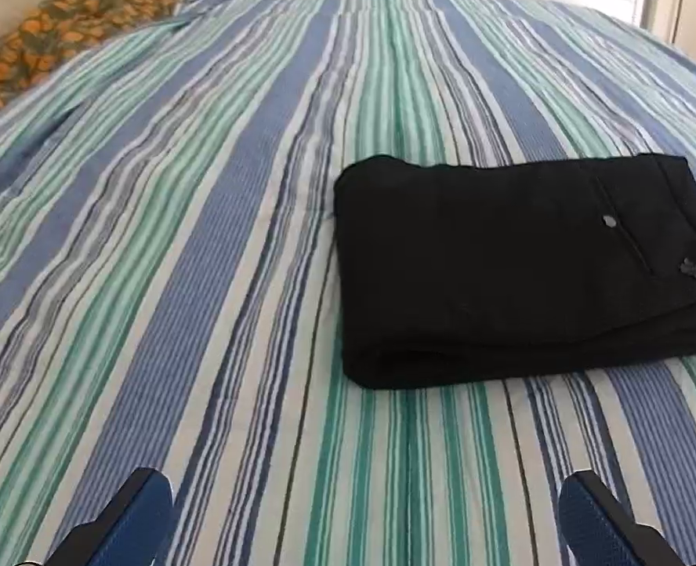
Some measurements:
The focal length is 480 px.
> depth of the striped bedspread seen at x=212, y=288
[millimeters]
378 millimeters
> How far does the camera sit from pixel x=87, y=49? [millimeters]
816 millimeters
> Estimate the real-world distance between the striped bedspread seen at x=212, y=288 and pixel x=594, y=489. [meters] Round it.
0.33 meters
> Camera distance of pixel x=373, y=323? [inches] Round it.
12 inches
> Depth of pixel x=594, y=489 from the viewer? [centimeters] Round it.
9 centimeters
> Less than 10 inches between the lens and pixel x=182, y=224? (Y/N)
N
